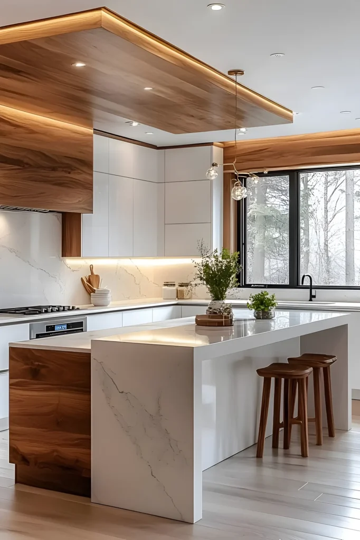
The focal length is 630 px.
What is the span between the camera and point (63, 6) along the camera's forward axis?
11.0 ft

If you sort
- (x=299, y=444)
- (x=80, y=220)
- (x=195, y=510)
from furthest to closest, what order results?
(x=80, y=220) → (x=299, y=444) → (x=195, y=510)

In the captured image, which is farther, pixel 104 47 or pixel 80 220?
pixel 80 220

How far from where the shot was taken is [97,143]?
6.34 m

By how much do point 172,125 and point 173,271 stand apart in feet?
7.68

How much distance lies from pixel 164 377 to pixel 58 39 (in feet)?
6.38

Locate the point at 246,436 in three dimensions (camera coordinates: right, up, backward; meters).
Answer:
(0.48, -1.19, -4.53)

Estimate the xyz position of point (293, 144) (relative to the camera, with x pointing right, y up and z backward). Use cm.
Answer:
(125, 137, -694)

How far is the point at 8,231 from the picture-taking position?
5.71 metres

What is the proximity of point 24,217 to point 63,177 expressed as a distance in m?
0.55

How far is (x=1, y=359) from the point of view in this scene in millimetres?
4844

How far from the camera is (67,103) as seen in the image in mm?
5000

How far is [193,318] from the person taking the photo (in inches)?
191

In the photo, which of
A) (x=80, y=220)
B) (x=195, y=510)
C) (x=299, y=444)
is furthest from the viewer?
(x=80, y=220)

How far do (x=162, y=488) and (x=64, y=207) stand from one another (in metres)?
3.19

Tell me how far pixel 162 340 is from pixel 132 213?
3.72 metres

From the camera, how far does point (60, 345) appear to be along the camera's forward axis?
3680 millimetres

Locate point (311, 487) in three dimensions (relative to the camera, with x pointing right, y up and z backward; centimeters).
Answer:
(76, -126, -368)

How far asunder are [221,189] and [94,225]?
172 cm

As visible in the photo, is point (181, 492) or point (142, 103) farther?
point (142, 103)

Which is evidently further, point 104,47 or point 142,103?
point 142,103

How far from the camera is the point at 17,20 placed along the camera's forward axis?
354cm

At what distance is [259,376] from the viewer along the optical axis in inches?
187
